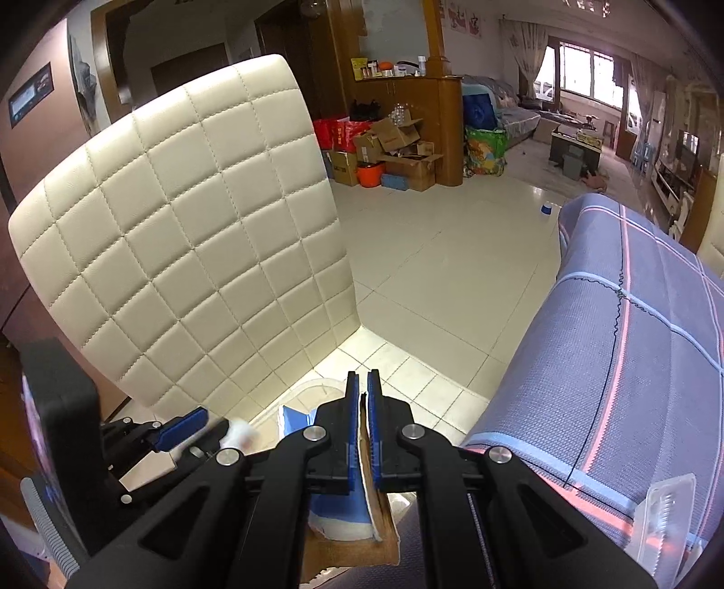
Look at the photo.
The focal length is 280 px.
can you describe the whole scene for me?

a black gripper with blue tips is in front of a cream padded chair, next to a surface covered in bluish purple fabric with pink and light blue stripes. behind that is a shiny tiled floor with cardboard boxes and bags piled by a wooden cabinet. further back there's a bright room with windows and curtains.

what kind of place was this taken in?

inside a home

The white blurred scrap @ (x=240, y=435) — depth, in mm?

Roughly 185mm

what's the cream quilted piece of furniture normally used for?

sitting on

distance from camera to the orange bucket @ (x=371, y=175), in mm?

Roughly 2018mm

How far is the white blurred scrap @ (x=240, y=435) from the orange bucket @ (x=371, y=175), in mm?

Roughly 2166mm

